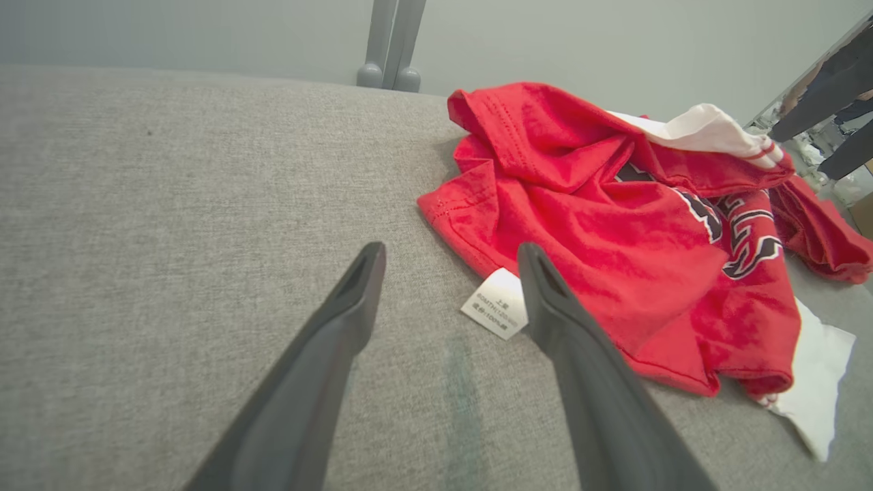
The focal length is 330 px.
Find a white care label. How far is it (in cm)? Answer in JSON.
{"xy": [497, 309], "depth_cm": 14.7}
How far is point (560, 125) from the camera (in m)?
0.22
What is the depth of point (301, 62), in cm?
49.1
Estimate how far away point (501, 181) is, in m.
0.19
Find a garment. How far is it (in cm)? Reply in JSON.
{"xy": [614, 253], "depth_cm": 16.9}
